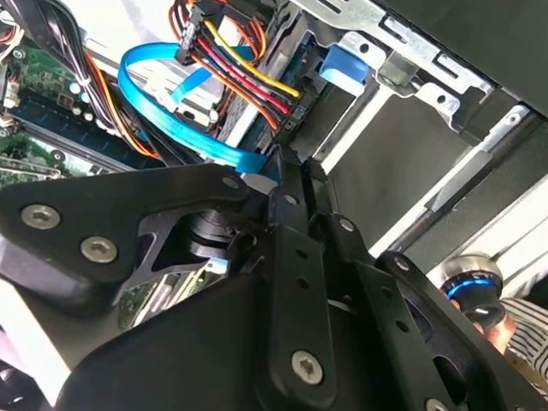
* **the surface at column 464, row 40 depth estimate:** 4.7 inches
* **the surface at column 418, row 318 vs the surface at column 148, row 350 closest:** the surface at column 148, row 350
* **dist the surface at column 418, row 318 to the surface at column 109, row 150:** 10.2 inches
